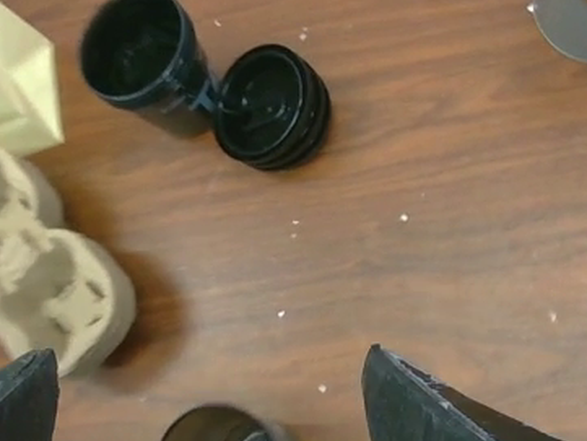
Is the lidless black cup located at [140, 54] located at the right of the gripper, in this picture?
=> no
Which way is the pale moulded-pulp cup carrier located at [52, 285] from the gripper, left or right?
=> left
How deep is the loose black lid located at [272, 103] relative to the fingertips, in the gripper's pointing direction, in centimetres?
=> 34.3
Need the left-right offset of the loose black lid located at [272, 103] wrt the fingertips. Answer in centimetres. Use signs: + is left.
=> -4.5
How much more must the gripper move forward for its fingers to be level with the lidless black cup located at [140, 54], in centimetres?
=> 39.7
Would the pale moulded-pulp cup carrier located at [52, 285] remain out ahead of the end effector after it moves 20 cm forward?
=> yes
